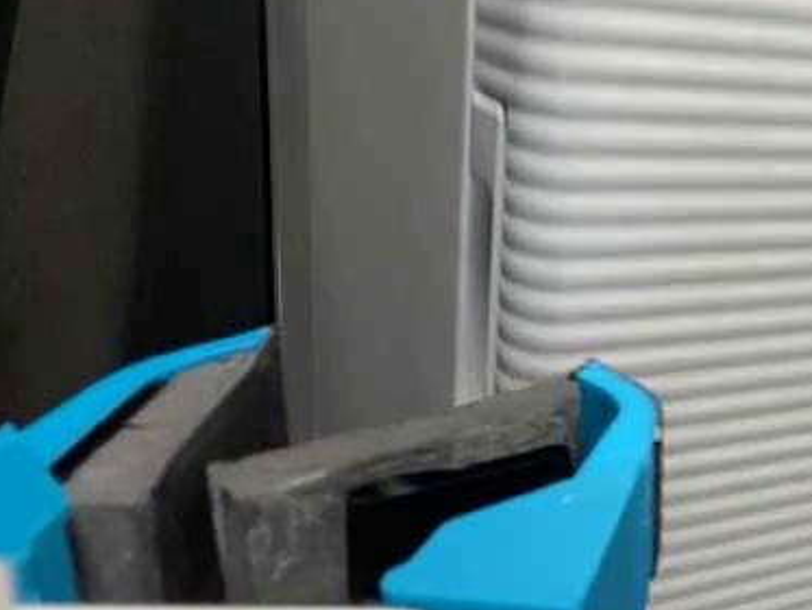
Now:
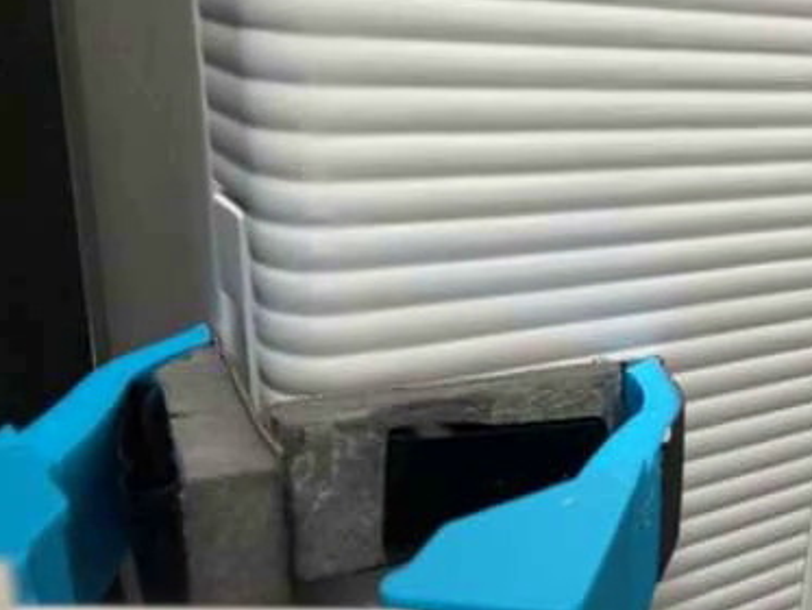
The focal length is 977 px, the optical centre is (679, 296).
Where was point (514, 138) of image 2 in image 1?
[719, 72]
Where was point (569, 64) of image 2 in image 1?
[768, 11]
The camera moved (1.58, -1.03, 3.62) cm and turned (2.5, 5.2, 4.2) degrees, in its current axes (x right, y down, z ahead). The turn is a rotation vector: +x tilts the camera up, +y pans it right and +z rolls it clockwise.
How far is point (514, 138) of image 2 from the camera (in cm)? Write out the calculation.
Same point in image 1: (719, 72)
Lens distortion: small
With the camera's turn undone = (719, 72) rotated by (-2.5, -5.2, -4.2) degrees = (616, 117)
Disparity in x = 616 - 514 = 102 px
Pixels from centre = 616 - 679 = -63 px
Depth = (focal length * move right - pixels from centre * move ahead) / disparity = (977 * 1.58 - (-63) * 3.62) / 102 = (1543.66 - (-228.06)) / 102 = 1771.72 / 102 = 17.4 cm
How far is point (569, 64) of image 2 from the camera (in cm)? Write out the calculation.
Same point in image 1: (768, 11)
Lens distortion: small
With the camera's turn undone = (768, 11) rotated by (-2.5, -5.2, -4.2) degrees = (659, 55)
Disparity in x = 659 - 569 = 90 px
Pixels from centre = 659 - 679 = -20 px
Depth = (focal length * move right - pixels from centre * move ahead) / disparity = (977 * 1.58 - (-20) * 3.62) / 90 = (1543.66 - (-72.4)) / 90 = 1616.06 / 90 = 18.0 cm
